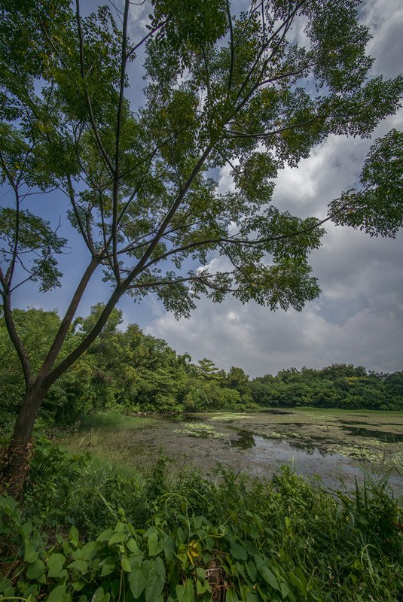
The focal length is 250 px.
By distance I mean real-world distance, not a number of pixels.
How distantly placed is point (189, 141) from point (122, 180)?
1759mm

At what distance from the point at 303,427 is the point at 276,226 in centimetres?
1534

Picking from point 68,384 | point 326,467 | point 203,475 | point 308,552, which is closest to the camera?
point 308,552

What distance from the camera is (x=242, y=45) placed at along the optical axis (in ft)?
11.7

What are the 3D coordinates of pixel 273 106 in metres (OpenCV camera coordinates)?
(1.26, -3.52, 4.21)

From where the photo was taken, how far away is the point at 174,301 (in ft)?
20.5

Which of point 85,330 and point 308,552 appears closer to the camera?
point 308,552

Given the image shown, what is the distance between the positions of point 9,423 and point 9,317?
430 centimetres

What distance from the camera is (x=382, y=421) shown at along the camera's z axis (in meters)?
20.7

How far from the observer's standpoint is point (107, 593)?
106 centimetres

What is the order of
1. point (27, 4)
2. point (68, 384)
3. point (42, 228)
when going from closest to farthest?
point (27, 4) → point (42, 228) → point (68, 384)

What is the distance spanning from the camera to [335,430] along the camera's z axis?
15.4 meters

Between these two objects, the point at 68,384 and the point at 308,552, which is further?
the point at 68,384

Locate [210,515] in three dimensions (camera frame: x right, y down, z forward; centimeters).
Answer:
(6, 187, 241)

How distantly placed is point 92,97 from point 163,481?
5054mm

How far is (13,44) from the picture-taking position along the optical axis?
2885mm

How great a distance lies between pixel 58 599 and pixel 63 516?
2.62 meters

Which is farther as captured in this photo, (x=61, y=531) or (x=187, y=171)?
(x=187, y=171)

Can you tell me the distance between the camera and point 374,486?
7.58 feet

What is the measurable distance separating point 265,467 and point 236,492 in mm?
5148

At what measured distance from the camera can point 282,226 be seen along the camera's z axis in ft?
15.2

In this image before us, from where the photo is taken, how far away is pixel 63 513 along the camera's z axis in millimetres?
2881

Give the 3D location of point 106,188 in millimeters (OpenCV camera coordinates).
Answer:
(-2213, -2643, 5349)
